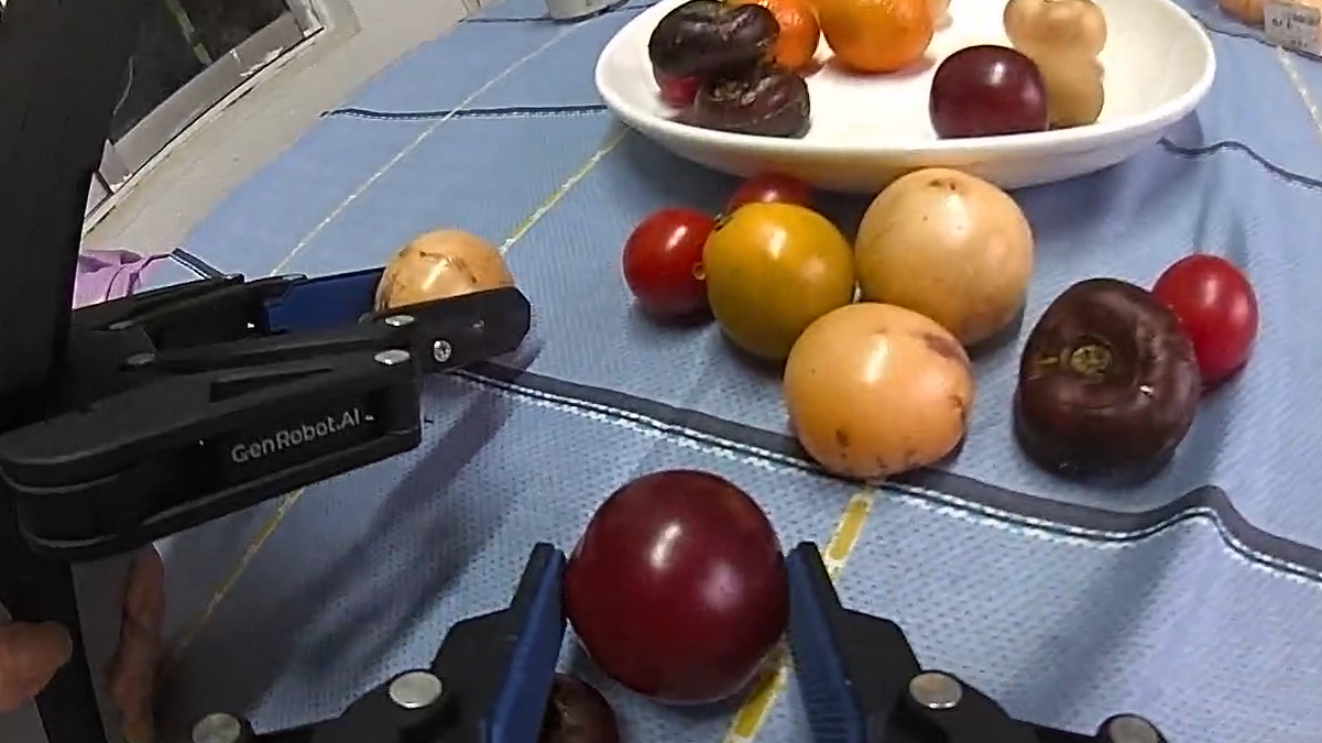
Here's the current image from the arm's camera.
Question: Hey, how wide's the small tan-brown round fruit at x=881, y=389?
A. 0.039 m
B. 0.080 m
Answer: A

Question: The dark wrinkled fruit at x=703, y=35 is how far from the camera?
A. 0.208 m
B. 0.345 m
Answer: A

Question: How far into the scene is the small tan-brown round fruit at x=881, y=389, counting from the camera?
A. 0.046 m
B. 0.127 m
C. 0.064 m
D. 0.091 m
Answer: B

